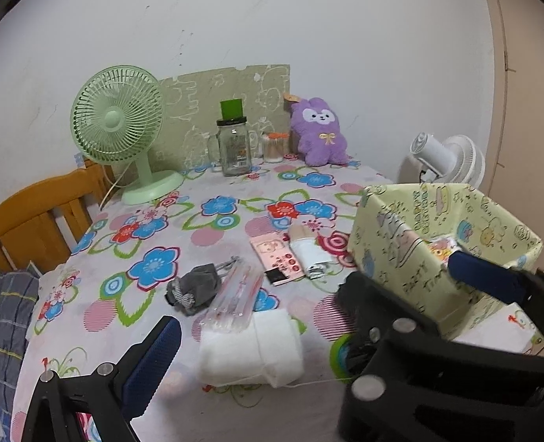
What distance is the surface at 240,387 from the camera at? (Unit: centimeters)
The depth is 16.4 cm.

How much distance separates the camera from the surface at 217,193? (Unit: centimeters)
The camera is 50.0 cm from the surface at 217,193.

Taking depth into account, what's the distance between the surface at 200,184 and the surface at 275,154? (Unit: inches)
Approximately 8.7 in.

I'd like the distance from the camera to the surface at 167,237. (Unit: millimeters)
About 370 mm.

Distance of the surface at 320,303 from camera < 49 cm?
Yes.

